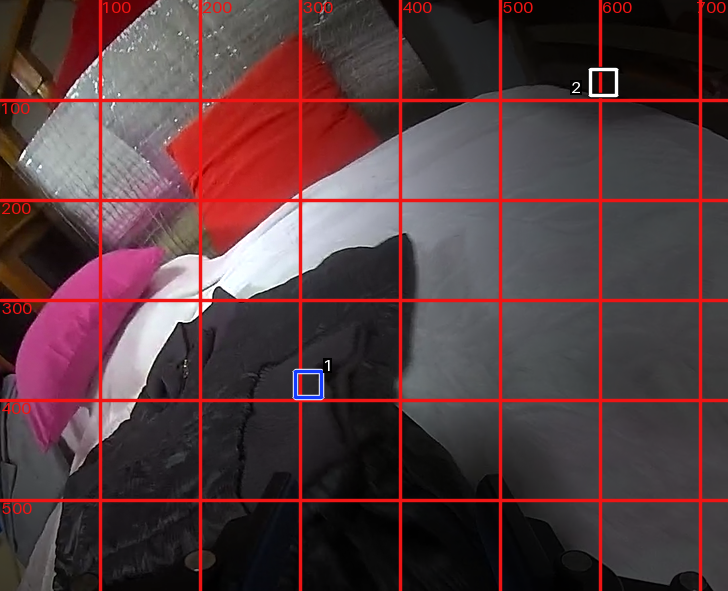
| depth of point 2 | 69.0 cm |
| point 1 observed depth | 21.2 cm |
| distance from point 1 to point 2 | 88.1 cm |
